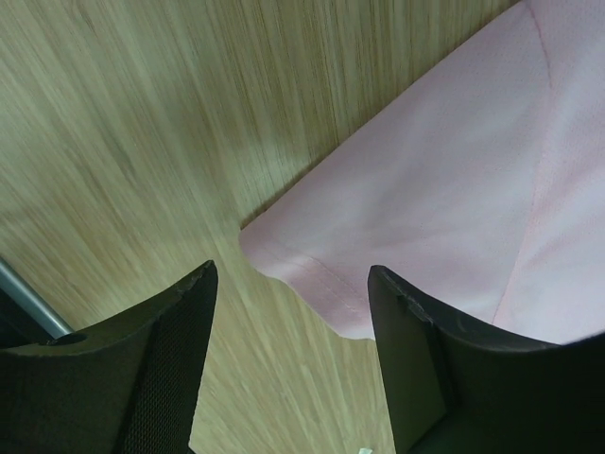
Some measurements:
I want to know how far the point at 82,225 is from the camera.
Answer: approx. 0.160 m
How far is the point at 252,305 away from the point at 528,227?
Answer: approx. 0.139 m
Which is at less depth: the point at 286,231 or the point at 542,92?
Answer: the point at 542,92
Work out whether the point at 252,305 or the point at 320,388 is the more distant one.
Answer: the point at 320,388
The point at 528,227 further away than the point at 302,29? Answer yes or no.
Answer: yes
